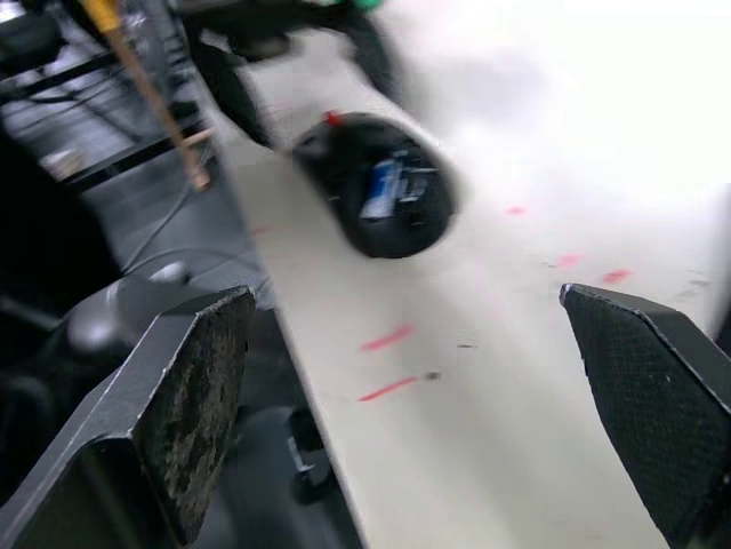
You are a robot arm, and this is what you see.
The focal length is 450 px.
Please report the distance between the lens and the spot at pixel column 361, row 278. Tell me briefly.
Somewhere near 218 mm.
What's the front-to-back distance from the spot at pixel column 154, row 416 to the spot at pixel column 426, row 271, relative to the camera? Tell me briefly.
It's 156 mm deeper.
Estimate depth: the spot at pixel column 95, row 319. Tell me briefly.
It's roughly 363 mm from the lens.
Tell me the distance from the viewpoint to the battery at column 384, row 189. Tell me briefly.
That's 208 mm.
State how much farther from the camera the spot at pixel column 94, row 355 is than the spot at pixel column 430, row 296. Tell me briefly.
It's 147 mm farther away.
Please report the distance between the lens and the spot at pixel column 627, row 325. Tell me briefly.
77 mm, roughly.
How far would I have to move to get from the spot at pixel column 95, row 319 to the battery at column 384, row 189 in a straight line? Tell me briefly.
Looks like 287 mm.
